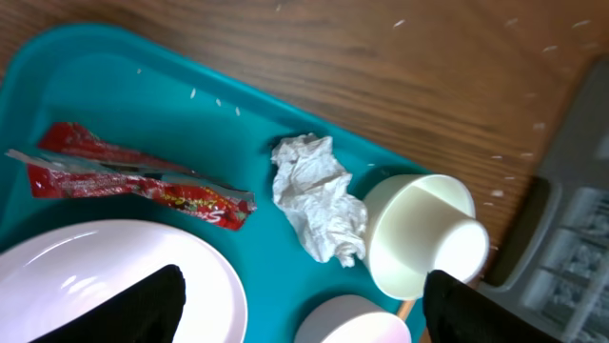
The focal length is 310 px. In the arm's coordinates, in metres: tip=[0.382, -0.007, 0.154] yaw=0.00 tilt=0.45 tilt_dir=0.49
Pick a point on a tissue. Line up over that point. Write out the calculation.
Tissue: pixel (326, 214)
Going straight down, the gripper lands at: (222, 168)
Error right in the picture ~ 0.072 m
Error up in the picture ~ -0.035 m
Picture right, in the arm's axes = (cos(yaw), sin(yaw)) = (cos(0.00), sin(0.00)) = (1.000, 0.000)
Picture up, in the arm's axes = (-sin(yaw), cos(yaw)) = (0.000, 1.000)
Move = error right * picture right + error up * picture up = 0.072 * (1.000, 0.000) + (-0.035) * (0.000, 1.000) = (0.072, -0.035) m
Target = tip + move = (0.382, -0.007) + (0.072, -0.035) = (0.454, -0.042) m
Distance to move = sqrt(0.072**2 + (-0.035)**2) = 0.080 m
Lined up already (within 0.02 m)? 0.080 >= 0.02, so no
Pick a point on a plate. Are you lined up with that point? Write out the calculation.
Plate: pixel (79, 263)
Going straight down, the gripper lands at: (222, 168)
Error right in the picture ~ -0.100 m
Error up in the picture ~ -0.056 m
Picture right, in the arm's axes = (cos(yaw), sin(yaw)) = (cos(0.00), sin(0.00)) = (1.000, 0.000)
Picture up, in the arm's axes = (-sin(yaw), cos(yaw)) = (0.000, 1.000)
Move = error right * picture right + error up * picture up = -0.100 * (1.000, 0.000) + (-0.056) * (0.000, 1.000) = (-0.100, -0.056) m
Target = tip + move = (0.382, -0.007) + (-0.100, -0.056) = (0.282, -0.063) m
Distance to move = sqrt((-0.100)**2 + (-0.056)**2) = 0.115 m
Lined up (within 0.02 m)? 0.115 >= 0.02, so no
